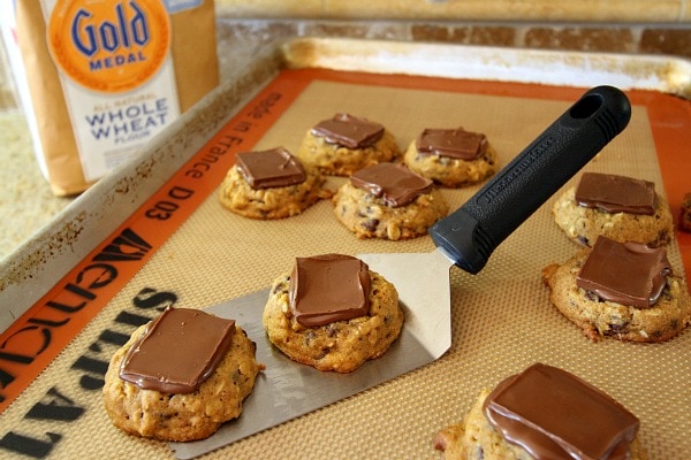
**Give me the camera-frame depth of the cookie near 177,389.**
39.5 centimeters

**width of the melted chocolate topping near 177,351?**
3.2 centimeters

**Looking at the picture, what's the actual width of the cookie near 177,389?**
6.2 centimeters

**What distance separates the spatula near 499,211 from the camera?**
43.8 centimeters

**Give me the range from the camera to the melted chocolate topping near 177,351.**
40.6 centimeters

